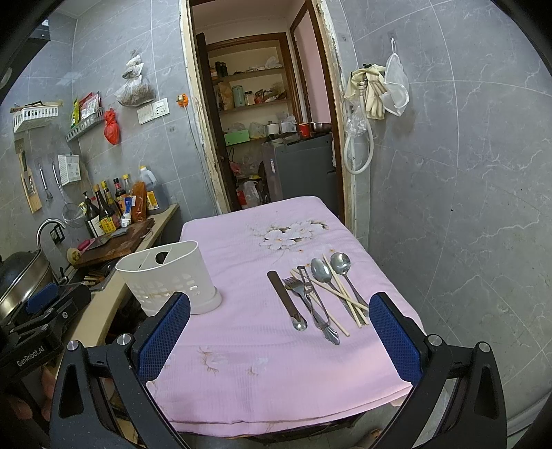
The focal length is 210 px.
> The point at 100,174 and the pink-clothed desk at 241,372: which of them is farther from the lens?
The point at 100,174
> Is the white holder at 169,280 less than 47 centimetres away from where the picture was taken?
Yes
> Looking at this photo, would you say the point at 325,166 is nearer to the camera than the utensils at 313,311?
No
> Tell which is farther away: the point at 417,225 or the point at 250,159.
The point at 250,159
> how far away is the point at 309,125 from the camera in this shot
Around 141.8 centimetres
